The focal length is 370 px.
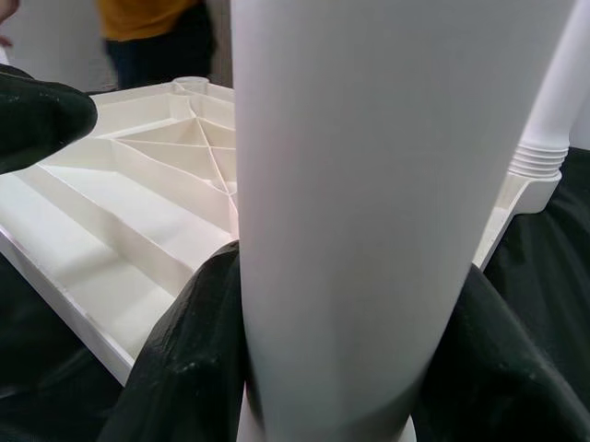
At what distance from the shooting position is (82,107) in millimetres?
121

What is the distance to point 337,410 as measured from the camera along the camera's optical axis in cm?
6.1

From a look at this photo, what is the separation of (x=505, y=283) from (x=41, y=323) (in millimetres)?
314

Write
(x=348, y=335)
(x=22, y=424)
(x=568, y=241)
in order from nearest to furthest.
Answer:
(x=348, y=335) → (x=22, y=424) → (x=568, y=241)

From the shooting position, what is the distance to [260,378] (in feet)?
0.213

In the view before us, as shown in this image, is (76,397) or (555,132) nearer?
(76,397)

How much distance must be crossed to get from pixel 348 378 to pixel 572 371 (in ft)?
0.729

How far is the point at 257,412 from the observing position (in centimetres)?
6.9

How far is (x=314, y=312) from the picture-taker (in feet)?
0.179

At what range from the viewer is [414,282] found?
52mm

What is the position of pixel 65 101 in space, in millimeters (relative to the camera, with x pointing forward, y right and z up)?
(119, -73, 37)

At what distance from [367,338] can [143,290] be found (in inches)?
7.96

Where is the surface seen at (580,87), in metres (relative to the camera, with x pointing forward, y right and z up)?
(0.311, 0.239, 0.109)

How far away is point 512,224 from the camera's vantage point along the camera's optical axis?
0.356m

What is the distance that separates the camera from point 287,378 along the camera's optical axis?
61 mm

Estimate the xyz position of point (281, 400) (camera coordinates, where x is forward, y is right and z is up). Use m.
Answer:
(0.063, -0.002, -0.031)

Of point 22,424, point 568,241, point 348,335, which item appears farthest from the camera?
point 568,241

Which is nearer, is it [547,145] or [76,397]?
[76,397]

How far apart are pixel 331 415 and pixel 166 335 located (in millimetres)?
30

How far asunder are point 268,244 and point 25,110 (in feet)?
0.346

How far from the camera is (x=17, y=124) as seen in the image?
115 millimetres

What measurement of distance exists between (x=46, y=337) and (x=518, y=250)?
353 millimetres

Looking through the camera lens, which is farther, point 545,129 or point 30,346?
point 545,129
